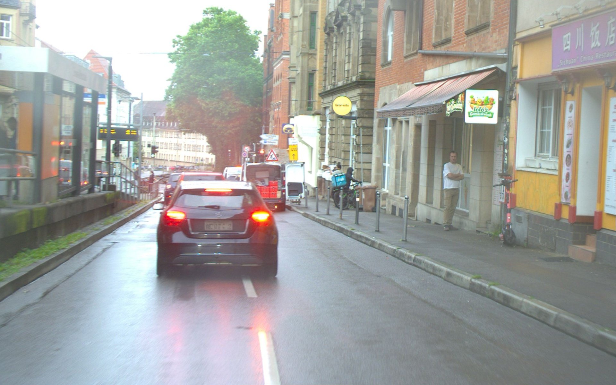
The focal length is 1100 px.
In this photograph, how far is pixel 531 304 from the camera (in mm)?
12150

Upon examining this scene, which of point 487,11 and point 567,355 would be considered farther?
point 487,11

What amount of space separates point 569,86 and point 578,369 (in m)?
10.1

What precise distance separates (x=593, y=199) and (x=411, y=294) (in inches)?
177

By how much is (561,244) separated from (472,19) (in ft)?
30.3

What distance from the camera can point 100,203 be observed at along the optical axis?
27.0m

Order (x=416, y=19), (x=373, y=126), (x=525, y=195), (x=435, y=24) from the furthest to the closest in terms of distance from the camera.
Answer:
(x=373, y=126), (x=416, y=19), (x=435, y=24), (x=525, y=195)

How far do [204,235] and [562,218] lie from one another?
22.4 feet

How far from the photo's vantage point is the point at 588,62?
17170 mm

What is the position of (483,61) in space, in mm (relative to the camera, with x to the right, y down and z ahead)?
(4071, -2897, 25261)

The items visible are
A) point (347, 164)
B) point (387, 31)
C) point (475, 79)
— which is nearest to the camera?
point (475, 79)

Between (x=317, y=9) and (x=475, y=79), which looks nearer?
(x=475, y=79)

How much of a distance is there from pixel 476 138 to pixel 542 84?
696 cm

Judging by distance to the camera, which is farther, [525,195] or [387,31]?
[387,31]

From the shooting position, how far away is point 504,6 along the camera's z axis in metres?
23.5

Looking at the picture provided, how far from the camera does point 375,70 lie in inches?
1707

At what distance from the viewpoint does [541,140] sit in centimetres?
2116

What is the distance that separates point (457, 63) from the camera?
28118 millimetres

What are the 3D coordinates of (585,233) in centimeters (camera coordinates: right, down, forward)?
(451, 72, 1776)

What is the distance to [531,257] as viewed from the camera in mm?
18522

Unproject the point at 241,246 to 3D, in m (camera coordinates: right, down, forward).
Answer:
(-0.89, 0.80, 15.23)

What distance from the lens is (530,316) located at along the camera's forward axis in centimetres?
1194

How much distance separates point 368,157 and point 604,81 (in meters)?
26.5
